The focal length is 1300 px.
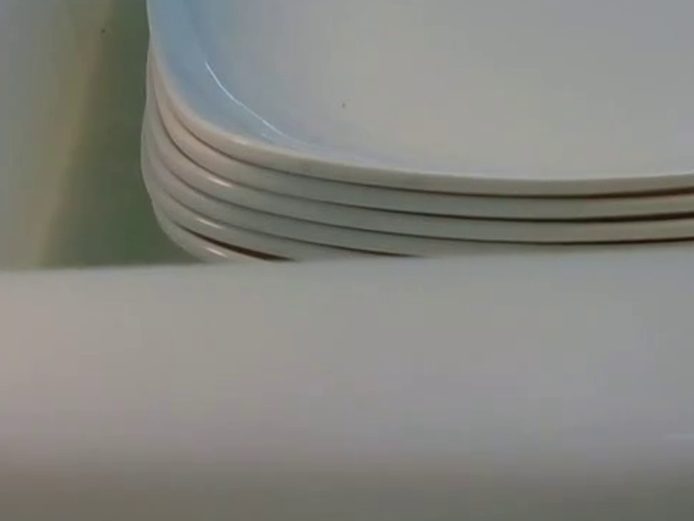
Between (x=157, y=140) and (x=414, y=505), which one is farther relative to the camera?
(x=157, y=140)

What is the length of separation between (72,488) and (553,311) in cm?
4.5

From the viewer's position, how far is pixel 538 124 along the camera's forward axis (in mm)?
330

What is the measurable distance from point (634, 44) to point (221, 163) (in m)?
0.135

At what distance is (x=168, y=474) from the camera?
11.6cm

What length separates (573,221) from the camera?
29.5 cm

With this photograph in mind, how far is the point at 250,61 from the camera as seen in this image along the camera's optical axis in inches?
14.07

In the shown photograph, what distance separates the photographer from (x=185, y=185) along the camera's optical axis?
0.304 meters

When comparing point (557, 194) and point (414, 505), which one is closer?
point (414, 505)

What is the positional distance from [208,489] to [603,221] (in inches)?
7.68

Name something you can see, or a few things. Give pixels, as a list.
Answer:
- smooth white tub (293, 373)

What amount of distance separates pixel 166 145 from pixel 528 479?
0.208m

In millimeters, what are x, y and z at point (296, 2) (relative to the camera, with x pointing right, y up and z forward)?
(-15, 76, 387)

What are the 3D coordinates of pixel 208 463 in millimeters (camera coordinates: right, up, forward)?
(-12, -18, 116)

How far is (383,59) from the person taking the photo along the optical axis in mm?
360

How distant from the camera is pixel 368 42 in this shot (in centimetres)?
36.8

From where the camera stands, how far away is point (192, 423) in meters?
0.117
